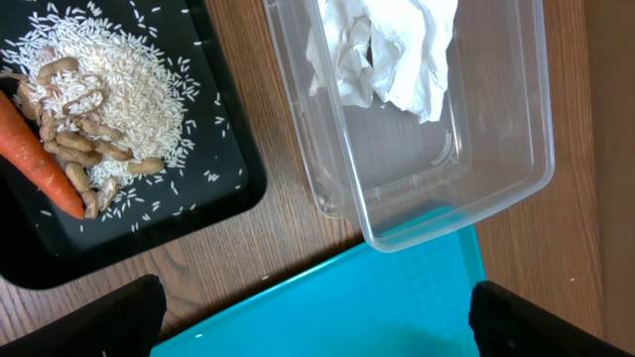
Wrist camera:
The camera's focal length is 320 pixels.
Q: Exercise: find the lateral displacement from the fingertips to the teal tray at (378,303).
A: Right: 6.6 centimeters.
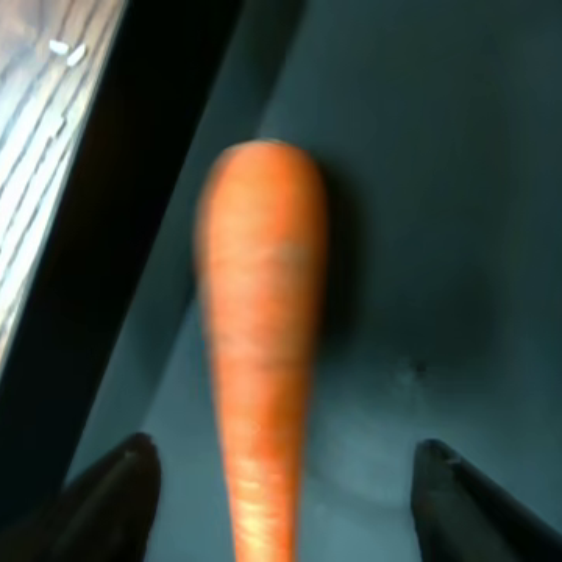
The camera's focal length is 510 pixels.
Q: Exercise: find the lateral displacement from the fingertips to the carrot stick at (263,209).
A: Left: 0.5 centimeters.
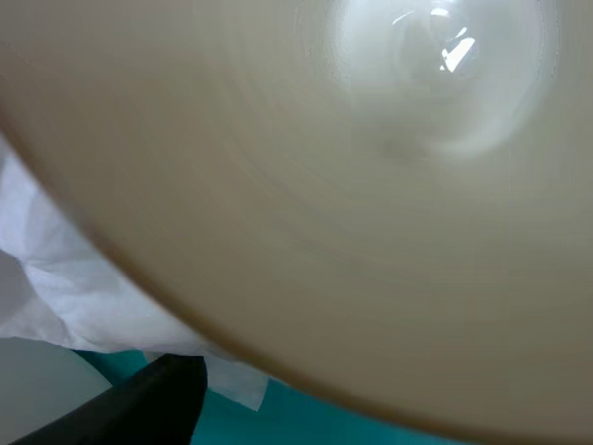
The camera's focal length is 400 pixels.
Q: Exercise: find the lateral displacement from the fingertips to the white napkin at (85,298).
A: Left: 6.5 centimeters.
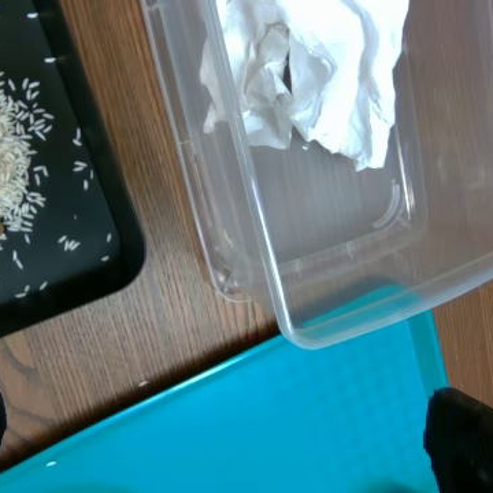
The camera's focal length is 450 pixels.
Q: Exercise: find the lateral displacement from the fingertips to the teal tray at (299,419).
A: Right: 6.6 centimeters.
